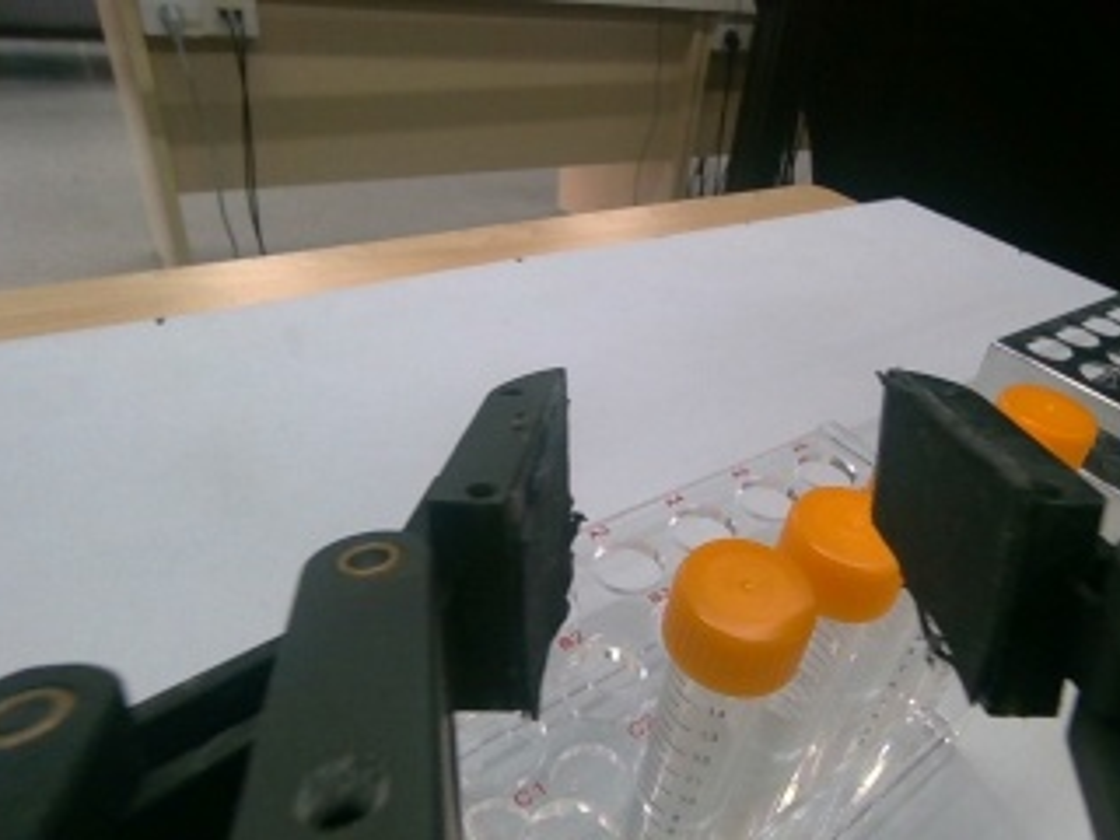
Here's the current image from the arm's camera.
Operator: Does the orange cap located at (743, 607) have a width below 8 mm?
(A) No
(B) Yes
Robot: (A) No
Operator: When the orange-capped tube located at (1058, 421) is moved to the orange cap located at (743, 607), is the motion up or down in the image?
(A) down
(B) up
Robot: (A) down
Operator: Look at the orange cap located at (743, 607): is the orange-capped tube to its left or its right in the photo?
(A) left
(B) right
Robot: (B) right
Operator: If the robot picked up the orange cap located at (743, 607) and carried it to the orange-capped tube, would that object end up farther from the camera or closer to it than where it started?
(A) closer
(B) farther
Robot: (B) farther
